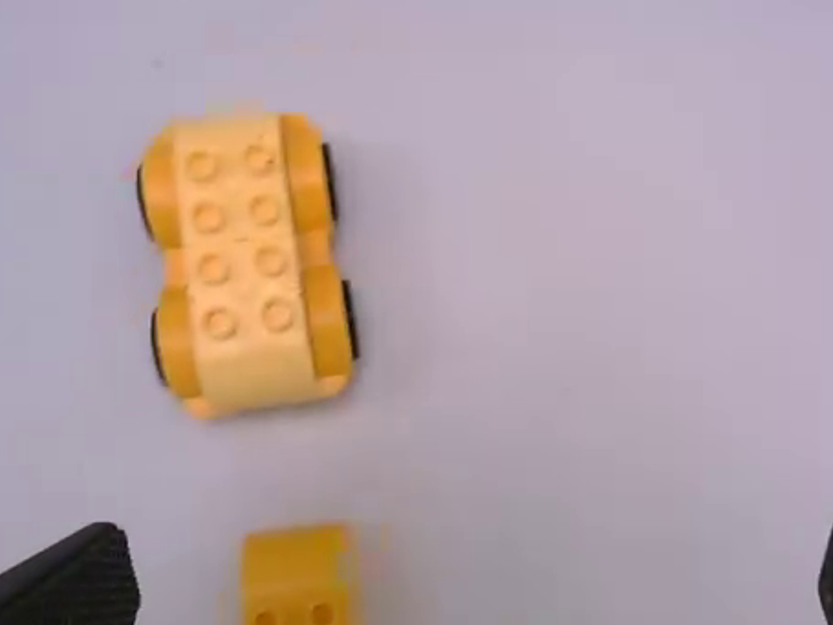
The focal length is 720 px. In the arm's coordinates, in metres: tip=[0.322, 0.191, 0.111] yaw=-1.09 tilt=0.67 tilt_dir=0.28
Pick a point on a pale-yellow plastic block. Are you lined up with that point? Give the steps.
Pale-yellow plastic block: pixel (299, 598)
Where the gripper would land if it went straight down: (409, 491)
Offset right in the picture ≈ -0.032 m
Offset up in the picture ≈ -0.026 m
Picture right, in the arm's axes = (cos(yaw), sin(yaw)) = (cos(-1.09), sin(-1.09)) = (0.462, -0.887)
Picture up, in the arm's axes = (-sin(yaw), cos(yaw)) = (0.887, 0.462)
Move = offset right × picture right + offset up × picture up = -0.032 × (0.462, -0.887) + (-0.026) × (0.887, 0.462) = (-0.038, 0.016) m
New position = tip + move = (0.322, 0.191) + (-0.038, 0.016) = (0.284, 0.207) m
Distance to move = √((-0.038)² + 0.016²) = 0.041 m
Lined up (within 0.02 m)? 0.041 ≥ 0.02, so no
